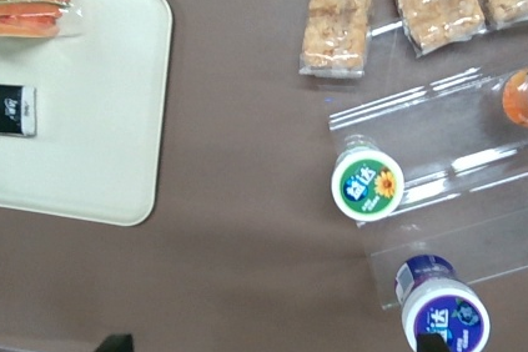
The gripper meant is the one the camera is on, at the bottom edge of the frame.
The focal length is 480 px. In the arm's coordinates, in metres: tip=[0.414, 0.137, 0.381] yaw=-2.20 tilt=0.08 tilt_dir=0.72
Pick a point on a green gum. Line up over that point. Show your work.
Green gum: pixel (367, 184)
Going straight down, the gripper lands at: (331, 182)
Offset right in the image ≈ 0.035 m
Offset up in the image ≈ 0.020 m
Image right, in the arm's axes = (cos(yaw), sin(yaw)) = (cos(-2.20), sin(-2.20)) = (-0.589, -0.808)
Image up, in the arm's axes = (-sin(yaw), cos(yaw)) = (0.808, -0.589)
Move = offset right * image right + offset up * image up = 0.035 * (-0.589, -0.808) + 0.020 * (0.808, -0.589) = (-0.004, -0.040) m
Target = tip + move = (0.414, 0.137) + (-0.004, -0.040) = (0.410, 0.097) m
Distance to move = sqrt((-0.004)^2 + (-0.040)^2) = 0.040 m
Lined up before moving (within 0.02 m)? 0.040 >= 0.02, so no
